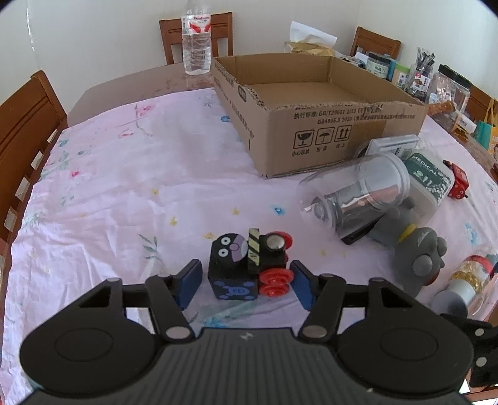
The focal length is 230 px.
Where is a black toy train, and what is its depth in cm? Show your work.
Location: (244, 269)
Opposite edges: (209, 266), (286, 262)
Apparent size = sqrt((286 - 209)^2 + (266 - 262)^2) = 77 px
Actual size ≈ 4.3 cm
Depth = focal length * actual size / apparent size = 230 * 4.3 / 77 = 12.8 cm
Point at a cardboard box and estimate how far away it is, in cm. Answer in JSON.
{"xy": [301, 113], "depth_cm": 18.1}
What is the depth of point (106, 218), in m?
0.192
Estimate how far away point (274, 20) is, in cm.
104.6
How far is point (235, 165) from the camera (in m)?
0.241
